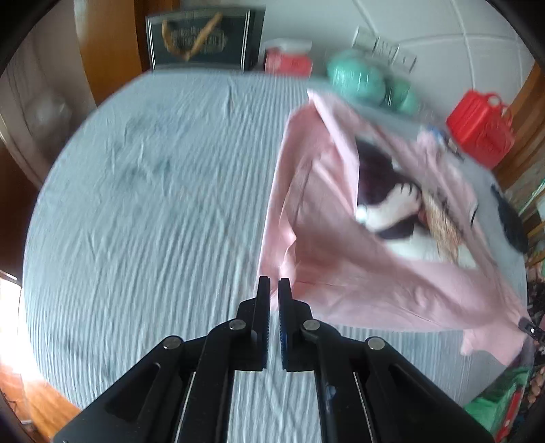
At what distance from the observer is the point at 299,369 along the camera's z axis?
0.065 m

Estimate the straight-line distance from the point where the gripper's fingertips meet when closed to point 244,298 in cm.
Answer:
6.8

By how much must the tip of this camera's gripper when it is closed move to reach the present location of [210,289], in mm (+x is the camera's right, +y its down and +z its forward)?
(-57, 20, 56)

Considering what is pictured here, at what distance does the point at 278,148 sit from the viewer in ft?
0.917

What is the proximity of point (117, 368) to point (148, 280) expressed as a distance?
0.104 m

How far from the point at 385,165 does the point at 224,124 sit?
0.796ft

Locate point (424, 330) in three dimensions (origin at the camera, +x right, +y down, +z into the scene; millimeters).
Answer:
(188, 124, 186)

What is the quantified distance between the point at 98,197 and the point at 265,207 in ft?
0.740

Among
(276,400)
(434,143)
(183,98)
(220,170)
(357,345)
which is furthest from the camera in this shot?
(434,143)

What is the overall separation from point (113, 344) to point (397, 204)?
0.355 metres

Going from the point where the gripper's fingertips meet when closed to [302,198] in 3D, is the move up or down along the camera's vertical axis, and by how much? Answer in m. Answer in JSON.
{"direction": "up", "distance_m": 0.070}

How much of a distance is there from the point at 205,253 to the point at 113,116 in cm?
36.1

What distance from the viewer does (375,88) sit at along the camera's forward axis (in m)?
0.356

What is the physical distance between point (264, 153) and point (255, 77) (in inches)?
10.57

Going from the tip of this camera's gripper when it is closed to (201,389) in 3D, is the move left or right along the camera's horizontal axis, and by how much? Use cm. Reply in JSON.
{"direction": "left", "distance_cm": 2.0}

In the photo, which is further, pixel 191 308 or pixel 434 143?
pixel 434 143

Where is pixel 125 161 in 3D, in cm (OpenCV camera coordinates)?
(-21.1, -10.0, 23.7)

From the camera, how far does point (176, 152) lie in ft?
0.830

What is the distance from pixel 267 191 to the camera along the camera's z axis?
243 mm

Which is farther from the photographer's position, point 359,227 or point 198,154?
point 198,154

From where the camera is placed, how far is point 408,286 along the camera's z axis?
20.2 centimetres

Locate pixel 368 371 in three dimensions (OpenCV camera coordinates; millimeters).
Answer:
(34, 50, 56)

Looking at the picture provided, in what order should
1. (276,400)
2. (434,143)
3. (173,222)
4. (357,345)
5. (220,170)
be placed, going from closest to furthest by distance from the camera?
(357,345), (276,400), (173,222), (220,170), (434,143)

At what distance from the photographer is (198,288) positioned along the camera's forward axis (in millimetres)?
185

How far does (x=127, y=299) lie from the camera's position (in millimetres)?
166

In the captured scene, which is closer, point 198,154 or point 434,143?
point 198,154

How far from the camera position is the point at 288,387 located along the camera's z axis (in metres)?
0.154
